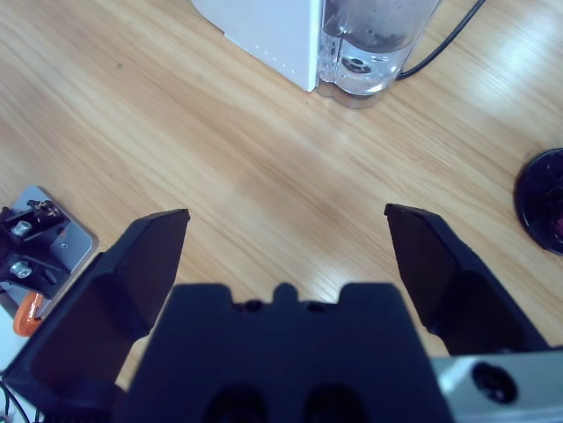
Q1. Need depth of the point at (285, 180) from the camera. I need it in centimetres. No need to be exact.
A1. 28

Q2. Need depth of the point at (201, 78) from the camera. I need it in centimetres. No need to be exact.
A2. 30

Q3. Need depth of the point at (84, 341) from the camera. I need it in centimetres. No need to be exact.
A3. 6

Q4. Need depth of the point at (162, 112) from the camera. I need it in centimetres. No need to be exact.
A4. 30

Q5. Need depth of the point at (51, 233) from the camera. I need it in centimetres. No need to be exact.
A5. 28

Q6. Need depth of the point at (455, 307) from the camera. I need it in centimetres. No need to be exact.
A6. 8

